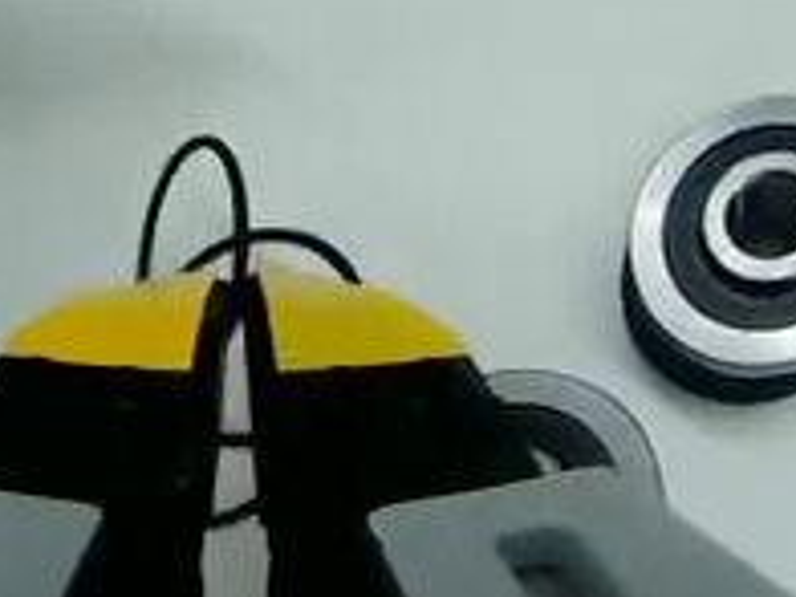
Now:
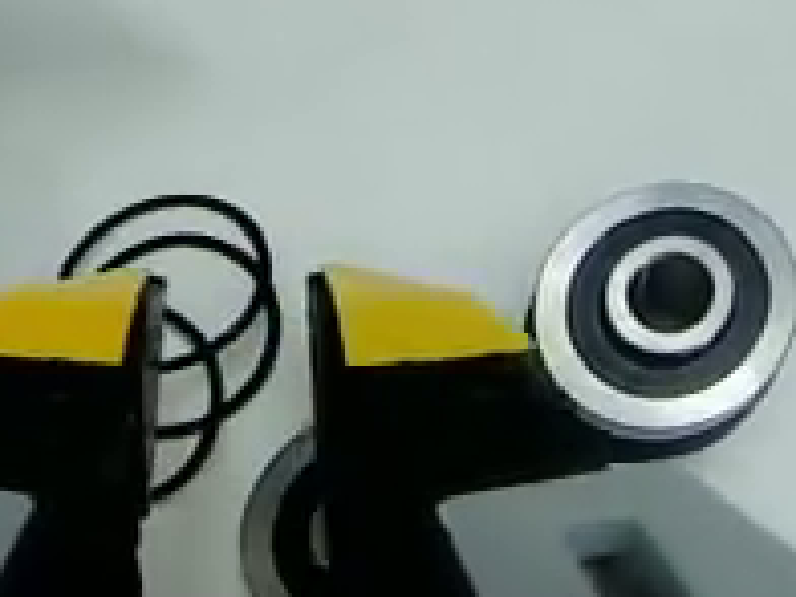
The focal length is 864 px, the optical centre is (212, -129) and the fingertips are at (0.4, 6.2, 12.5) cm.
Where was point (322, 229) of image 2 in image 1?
[399, 204]
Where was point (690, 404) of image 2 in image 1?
out of view
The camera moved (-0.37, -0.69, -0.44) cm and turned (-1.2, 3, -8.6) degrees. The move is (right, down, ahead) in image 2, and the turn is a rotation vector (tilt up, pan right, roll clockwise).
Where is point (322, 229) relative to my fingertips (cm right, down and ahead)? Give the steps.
In image 1: (399, 204)
Lens distortion: large, but it mostly cancels out here
With the camera's turn undone = (399, 204) rotated by (1.2, -3, 8.6) degrees = (302, 201)
Parallax in y = 201 − 229 = -28 px
Pixels from centre = 201 − (-129) = 330 px
Depth = (focal length × move down − pixels from centre × move ahead) ÷ parallax = (864 × (-0.69) − 330 × (-0.44)) ÷ (-28) = (-596.16 − (-145.2)) ÷ (-28) = -450.96 ÷ (-28) = 16.1 cm
Right of the camera ≈ 2.2 cm
Down from the camera ≈ 7.1 cm
From the fingertips = (right, down, depth) − fingertips = (2.2, 7.1, 16.1) − (0.4, 6.2, 12.5) = (1.8, 0.9, 3.6) cm
Between the fingers? no
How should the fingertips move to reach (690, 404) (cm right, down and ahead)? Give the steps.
In image 1: out of view, so can't triangulate
Depth ≈ 8.7 cm
Right of the camera ≈ 6.4 cm
Down from the camera ≈ 7.2 cm
From the fingertips = (right, down, depth) − fingertips = (6.4, 7.2, 8.7) − (0.4, 6.2, 12.5) = (6.0, 1.0, -3.8) cm
Between the fingers? no
